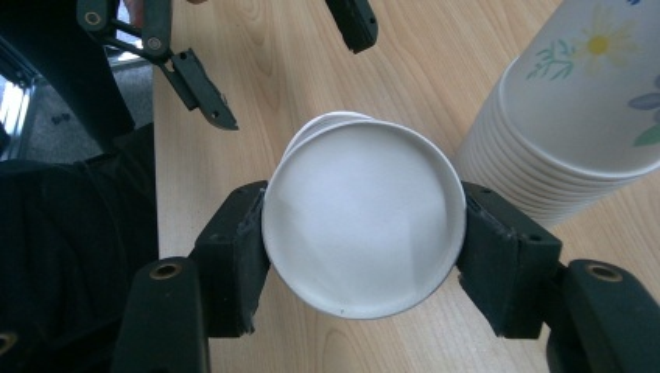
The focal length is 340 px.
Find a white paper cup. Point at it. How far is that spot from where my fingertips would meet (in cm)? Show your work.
Where the fingertips would meet: at (355, 212), depth ≈ 11.2 cm
White paper cup: at (363, 213), depth ≈ 8.9 cm
Forward = object depth − fingertip depth = 8.9 − 11.2 = -2.3 cm
Right of the fingertips ≈ 0.0 cm
Down from the fingertips ≈ -0.1 cm
Distance = √(forward² + right² + down²) = √((-2.3)² + 0.0² + (-0.1)²) = 2.3 cm
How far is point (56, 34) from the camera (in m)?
0.355
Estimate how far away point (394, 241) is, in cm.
9.0
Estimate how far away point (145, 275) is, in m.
0.066
